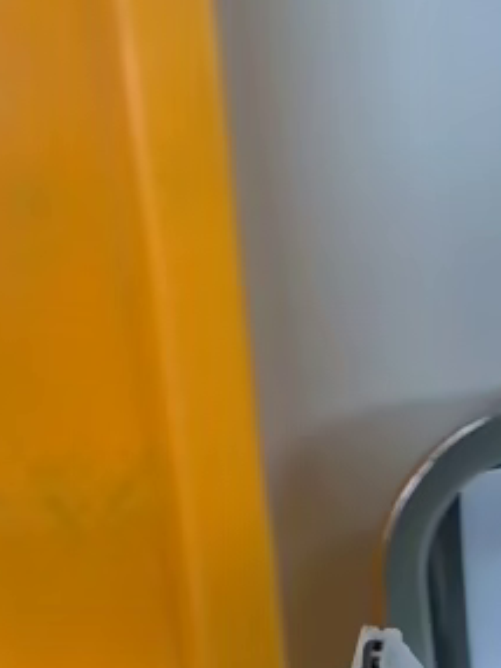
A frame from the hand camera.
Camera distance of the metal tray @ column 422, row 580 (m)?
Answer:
0.222 metres
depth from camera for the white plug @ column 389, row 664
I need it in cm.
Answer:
22.4 centimetres
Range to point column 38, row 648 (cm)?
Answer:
24.0 centimetres
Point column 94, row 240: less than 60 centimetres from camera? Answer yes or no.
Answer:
yes
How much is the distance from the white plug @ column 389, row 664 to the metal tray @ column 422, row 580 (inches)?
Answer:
0.9 inches
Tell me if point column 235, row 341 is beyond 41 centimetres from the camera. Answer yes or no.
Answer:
no
